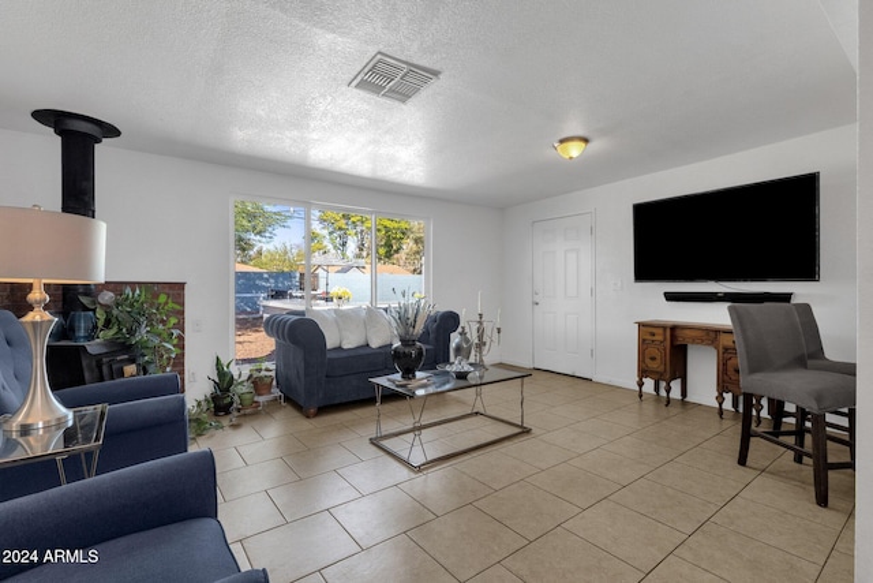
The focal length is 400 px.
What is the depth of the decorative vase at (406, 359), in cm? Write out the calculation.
Endpoints: (408, 339), (408, 379)
Actual size ≈ 28.6 cm
Apparent size = 379 − 339 = 40 px
Distance from the camera = focal length × actual size ÷ apparent size = 400 × 28.6 ÷ 40 = 286.0 cm
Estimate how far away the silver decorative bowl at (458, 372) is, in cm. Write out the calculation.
Endpoints: (437, 368), (486, 368)
Actual size ≈ 36.8 cm
Apparent size = 486 − 437 = 49 px
Distance from the camera = focal length × actual size ÷ apparent size = 400 × 36.8 ÷ 49 = 300.4 cm
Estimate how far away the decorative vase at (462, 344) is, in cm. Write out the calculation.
Endpoints: (462, 326), (462, 360)
Actual size ≈ 26.1 cm
Apparent size = 360 − 326 = 34 px
Distance from the camera = focal length × actual size ÷ apparent size = 400 × 26.1 ÷ 34 = 307.1 cm
